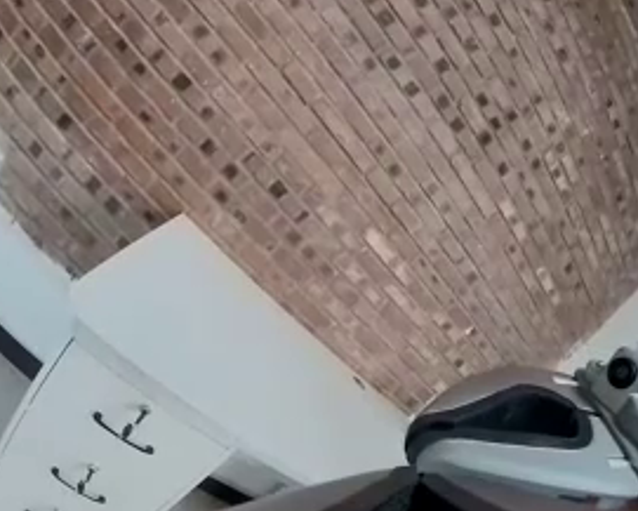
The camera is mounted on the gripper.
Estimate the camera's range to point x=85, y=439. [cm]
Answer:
53.8
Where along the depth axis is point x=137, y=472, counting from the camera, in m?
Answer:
0.562
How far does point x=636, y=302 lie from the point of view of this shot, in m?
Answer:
1.117
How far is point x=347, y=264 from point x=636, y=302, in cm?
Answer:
124.9
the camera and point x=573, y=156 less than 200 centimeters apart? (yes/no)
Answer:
yes
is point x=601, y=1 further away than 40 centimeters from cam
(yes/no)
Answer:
yes
